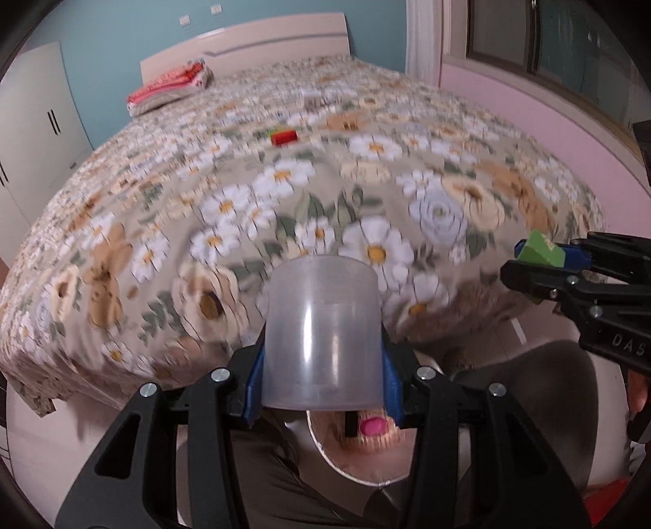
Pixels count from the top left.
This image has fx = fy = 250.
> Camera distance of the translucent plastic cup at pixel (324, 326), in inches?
Approx. 3.4 in
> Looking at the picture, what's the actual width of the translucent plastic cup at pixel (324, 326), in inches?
Approx. 1.8 in
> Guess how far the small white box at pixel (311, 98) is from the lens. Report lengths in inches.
Approx. 19.5 in
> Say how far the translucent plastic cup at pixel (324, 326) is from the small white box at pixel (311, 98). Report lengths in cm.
Approx. 58.6 cm
